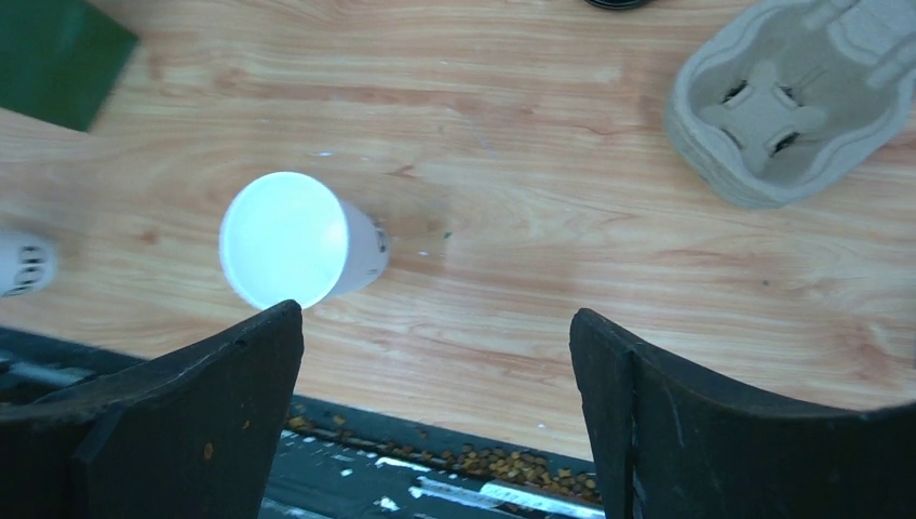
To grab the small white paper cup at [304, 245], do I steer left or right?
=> left
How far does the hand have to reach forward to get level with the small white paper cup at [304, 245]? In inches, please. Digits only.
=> 4.3
